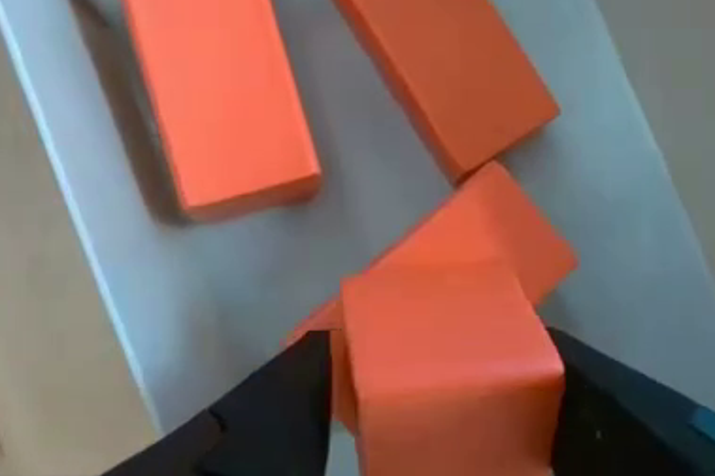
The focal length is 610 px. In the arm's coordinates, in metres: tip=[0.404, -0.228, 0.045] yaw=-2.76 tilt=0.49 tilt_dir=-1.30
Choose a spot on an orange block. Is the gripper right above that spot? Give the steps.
Orange block: at (449, 388)
Spot straight below the gripper: (440, 353)
Error right in the picture ≈ -0.001 m
Error up in the picture ≈ -0.004 m
Picture right, in the arm's axes = (cos(yaw), sin(yaw)) = (cos(-2.76), sin(-2.76)) = (-0.928, -0.372)
Picture up, in the arm's axes = (-sin(yaw), cos(yaw)) = (0.372, -0.928)
Move = error right × picture right + error up × picture up = -0.001 × (-0.928, -0.372) + (-0.004) × (0.372, -0.928) = (-0.001, 0.004) m
Goal = tip + move = (0.404, -0.228) + (-0.001, 0.004) = (0.403, -0.224) m
Distance to move = √((-0.001)² + 0.004²) = 0.004 m
Lined up (within 0.02 m)? 0.004 < 0.02, so yes
